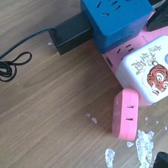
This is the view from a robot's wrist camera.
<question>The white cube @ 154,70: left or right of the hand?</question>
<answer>Right.</answer>
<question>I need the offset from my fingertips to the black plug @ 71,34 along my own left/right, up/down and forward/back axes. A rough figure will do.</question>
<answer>Right 1 cm, then up 4 cm, then forward 16 cm.</answer>
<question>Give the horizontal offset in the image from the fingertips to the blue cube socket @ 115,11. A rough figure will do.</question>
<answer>Right 6 cm.</answer>
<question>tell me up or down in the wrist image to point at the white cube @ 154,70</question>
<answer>Up.</answer>
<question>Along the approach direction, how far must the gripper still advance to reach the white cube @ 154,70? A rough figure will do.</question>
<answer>11 cm.</answer>
